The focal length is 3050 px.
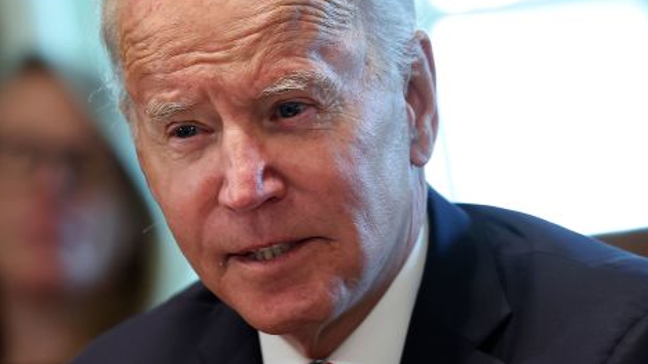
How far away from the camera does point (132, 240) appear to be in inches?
298

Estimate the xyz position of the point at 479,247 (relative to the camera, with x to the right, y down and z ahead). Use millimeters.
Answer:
(209, 87, 4098)

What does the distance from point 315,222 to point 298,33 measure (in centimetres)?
22

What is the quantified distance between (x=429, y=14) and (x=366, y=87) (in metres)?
5.56

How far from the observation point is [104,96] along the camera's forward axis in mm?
7927

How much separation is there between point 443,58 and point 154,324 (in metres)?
4.82

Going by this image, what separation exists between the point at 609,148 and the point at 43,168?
1940 millimetres

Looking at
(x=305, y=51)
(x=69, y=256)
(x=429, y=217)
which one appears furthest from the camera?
(x=69, y=256)

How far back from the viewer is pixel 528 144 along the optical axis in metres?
8.84

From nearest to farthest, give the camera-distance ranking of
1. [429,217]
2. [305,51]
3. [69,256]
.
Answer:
[305,51], [429,217], [69,256]

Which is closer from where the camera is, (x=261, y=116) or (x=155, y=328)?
(x=261, y=116)

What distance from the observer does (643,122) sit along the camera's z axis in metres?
8.65

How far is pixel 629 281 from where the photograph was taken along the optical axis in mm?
3712

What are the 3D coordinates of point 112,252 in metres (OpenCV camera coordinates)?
(-0.52, 0.17, 7.50)

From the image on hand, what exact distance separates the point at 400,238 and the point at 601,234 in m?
0.88

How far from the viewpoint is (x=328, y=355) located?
4009 millimetres

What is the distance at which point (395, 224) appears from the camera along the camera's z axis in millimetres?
3725

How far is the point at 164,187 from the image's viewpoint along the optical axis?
146 inches

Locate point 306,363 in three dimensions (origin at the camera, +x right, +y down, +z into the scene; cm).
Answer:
(-2, 24, 400)

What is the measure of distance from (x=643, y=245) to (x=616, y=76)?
4.06 metres

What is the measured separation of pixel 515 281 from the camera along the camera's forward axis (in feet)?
12.9

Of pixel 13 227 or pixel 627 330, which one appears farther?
pixel 13 227

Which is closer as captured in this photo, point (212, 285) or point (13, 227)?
point (212, 285)
